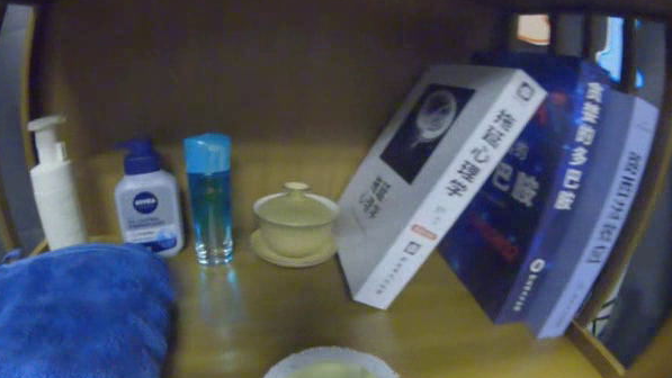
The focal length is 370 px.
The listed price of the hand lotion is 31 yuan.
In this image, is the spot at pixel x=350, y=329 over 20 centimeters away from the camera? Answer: yes
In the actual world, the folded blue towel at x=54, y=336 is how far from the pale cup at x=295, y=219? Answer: about 21.9 centimeters
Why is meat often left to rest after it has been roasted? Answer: Resting allows the juices to redistribute, so that the meat remains moist when it is cut.
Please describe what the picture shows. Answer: The picture shows a wooden shelf holding several bottles, a lidded cup on a saucer, leaning books, a fuzzy blue item at the lower left and part of a pale round vessel at the bottom edge.
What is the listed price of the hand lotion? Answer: 31 yuan
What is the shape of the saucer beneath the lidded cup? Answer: The saucer is round.
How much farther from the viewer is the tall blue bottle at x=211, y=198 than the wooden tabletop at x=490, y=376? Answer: about 9.7 centimeters
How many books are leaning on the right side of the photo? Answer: Three books
